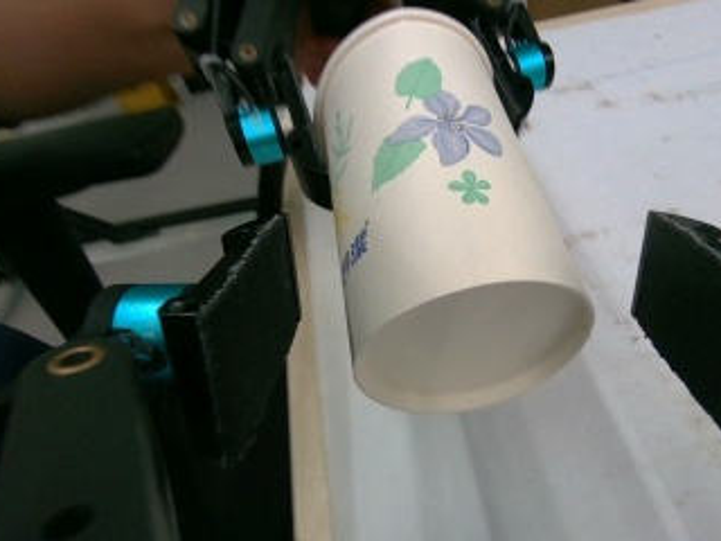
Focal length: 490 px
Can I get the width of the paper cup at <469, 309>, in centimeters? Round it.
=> approximately 4cm
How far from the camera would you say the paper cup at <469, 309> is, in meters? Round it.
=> approximately 0.09m
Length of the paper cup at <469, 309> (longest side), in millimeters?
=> approximately 99mm
